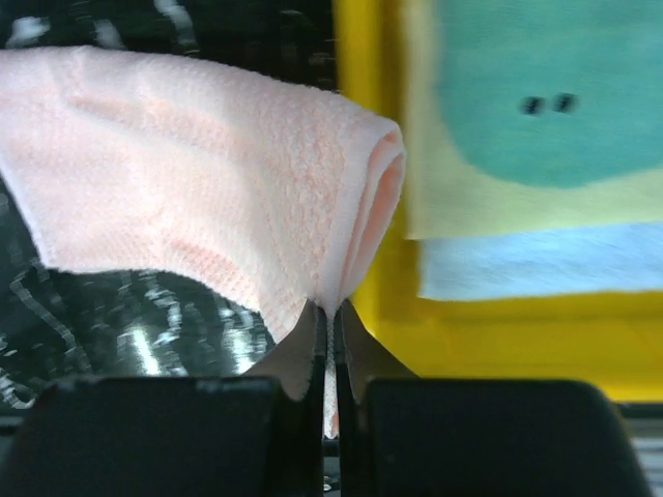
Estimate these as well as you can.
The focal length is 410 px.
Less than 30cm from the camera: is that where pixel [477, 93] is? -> yes
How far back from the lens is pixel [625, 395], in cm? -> 23.3cm
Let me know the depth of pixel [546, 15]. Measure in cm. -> 16.2cm
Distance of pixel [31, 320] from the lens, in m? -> 0.308m
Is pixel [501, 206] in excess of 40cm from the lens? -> no
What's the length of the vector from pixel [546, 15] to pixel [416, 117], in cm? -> 6.3cm
